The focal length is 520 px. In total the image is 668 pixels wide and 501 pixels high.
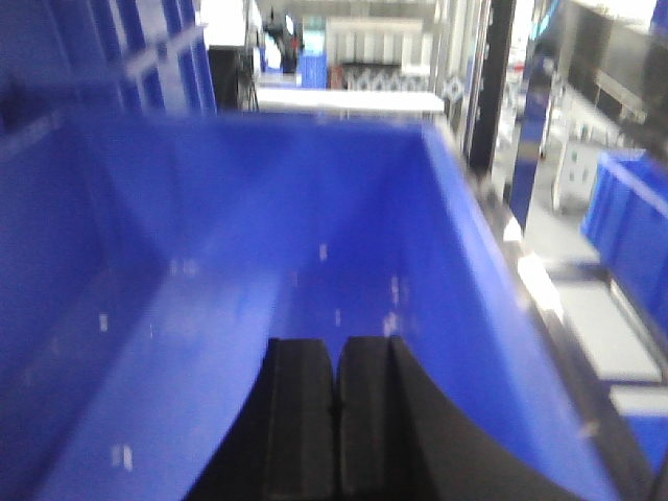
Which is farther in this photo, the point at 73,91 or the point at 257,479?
the point at 73,91

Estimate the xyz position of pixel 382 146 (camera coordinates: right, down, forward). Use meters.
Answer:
(0.047, -0.082, 0.486)

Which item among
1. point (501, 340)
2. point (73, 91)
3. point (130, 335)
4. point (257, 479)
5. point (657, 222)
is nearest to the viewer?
point (257, 479)

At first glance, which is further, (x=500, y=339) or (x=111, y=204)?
(x=111, y=204)

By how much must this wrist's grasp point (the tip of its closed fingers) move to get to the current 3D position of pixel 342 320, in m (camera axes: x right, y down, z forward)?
(0.009, 0.051, 0.363)

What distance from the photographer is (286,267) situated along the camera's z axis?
0.551 meters

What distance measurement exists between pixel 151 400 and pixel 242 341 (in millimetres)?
89

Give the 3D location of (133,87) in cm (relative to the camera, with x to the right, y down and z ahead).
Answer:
(-20.1, -14.9, 52.5)

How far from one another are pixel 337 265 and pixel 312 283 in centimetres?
3.4

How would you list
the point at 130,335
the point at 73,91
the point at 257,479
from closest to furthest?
the point at 257,479 → the point at 130,335 → the point at 73,91

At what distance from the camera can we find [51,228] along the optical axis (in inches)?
17.73

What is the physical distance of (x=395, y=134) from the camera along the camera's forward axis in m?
0.480

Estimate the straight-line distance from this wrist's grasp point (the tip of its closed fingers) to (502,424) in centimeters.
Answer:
12.6

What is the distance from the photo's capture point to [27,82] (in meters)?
0.488

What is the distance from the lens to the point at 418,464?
0.076 metres

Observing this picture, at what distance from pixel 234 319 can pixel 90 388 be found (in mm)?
130

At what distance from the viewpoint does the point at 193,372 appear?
425mm

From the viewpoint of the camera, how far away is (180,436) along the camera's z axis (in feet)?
1.221

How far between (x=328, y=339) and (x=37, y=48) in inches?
14.88

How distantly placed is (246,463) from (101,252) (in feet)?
1.688

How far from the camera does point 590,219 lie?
3.224 ft

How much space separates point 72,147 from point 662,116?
54.9cm

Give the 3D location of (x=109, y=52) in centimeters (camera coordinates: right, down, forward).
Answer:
(-21.8, -17.7, 50.9)

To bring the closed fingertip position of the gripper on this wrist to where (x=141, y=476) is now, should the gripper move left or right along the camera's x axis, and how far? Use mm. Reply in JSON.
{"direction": "left", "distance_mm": 127}

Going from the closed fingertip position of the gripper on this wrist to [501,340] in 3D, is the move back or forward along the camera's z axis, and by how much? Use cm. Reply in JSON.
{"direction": "forward", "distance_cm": 10.1}

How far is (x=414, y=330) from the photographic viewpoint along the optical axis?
0.459m
